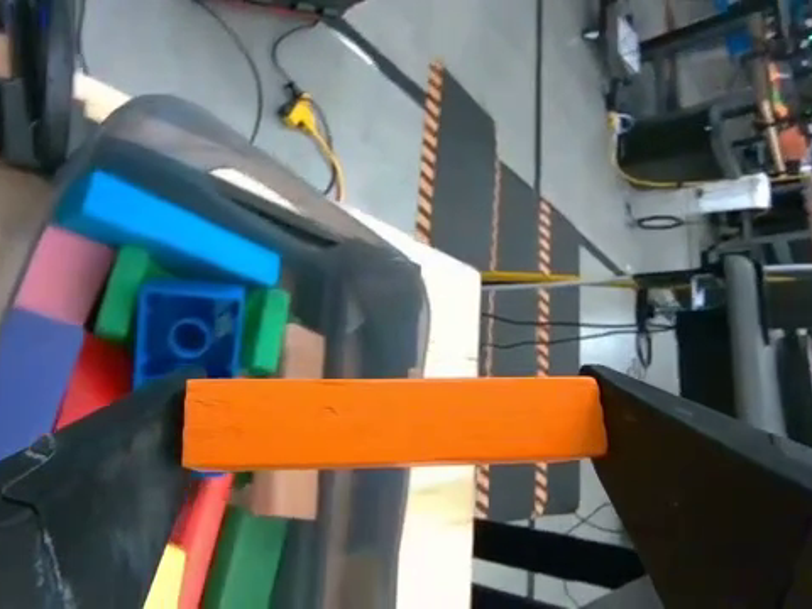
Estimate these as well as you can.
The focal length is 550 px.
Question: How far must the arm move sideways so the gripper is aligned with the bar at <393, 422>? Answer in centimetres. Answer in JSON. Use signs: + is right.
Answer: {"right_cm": -0.4}

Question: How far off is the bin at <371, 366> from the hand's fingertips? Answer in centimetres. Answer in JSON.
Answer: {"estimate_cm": 17.4}

